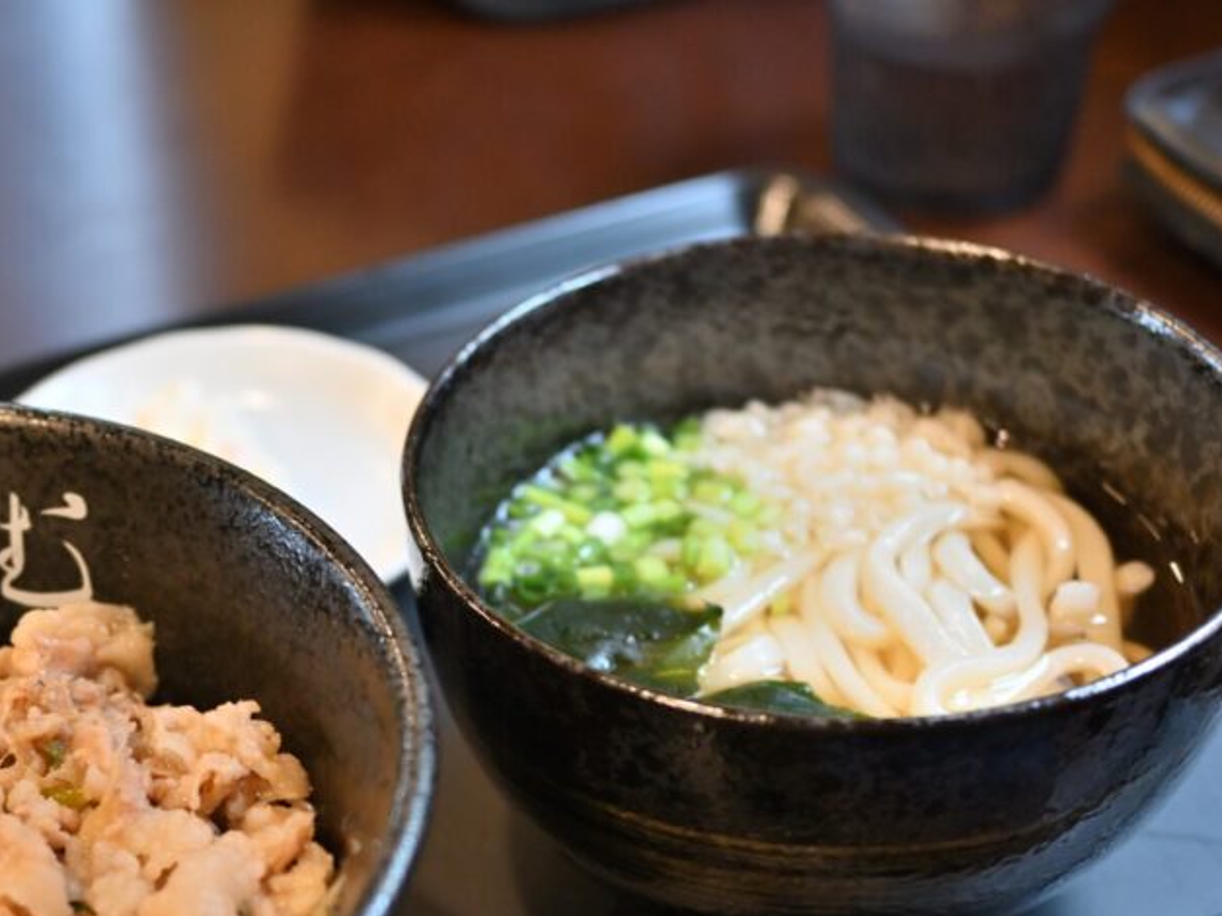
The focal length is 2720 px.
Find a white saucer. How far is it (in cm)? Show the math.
Location: (267, 416)
Edges: (88, 355), (398, 460)
Apparent size = √((398 - 88)² + (460 - 355)²) = 327 px
True size ≈ 7.4 cm
Depth = focal length × true size / apparent size = 2720 × 7.4 / 327 = 61.6 cm
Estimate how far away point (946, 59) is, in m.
0.671
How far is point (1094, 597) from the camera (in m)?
0.504
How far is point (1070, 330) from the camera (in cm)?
51.4
